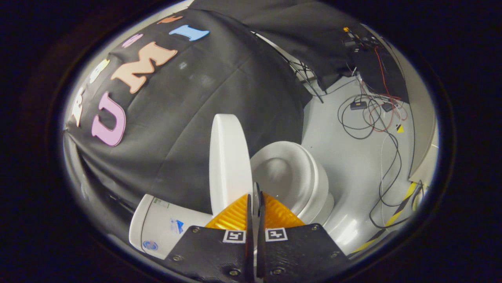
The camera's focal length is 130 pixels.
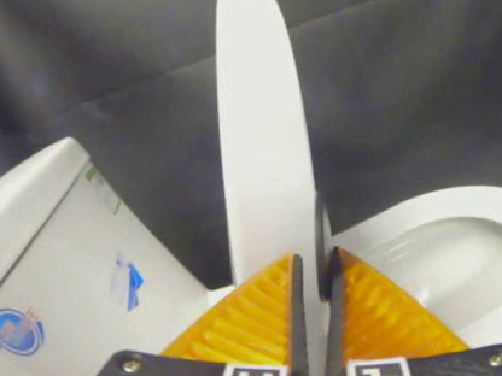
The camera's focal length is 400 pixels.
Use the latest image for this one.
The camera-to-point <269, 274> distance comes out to 5.3 inches.
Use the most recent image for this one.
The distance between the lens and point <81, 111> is 27.5 inches.
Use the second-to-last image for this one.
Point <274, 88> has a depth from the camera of 29.5 inches.
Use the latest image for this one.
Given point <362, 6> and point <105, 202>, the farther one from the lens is point <362, 6>.
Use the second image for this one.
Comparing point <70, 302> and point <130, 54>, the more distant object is point <130, 54>.
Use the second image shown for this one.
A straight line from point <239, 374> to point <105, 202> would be 16.5 inches long.
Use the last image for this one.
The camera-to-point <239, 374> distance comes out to 3.1 inches.
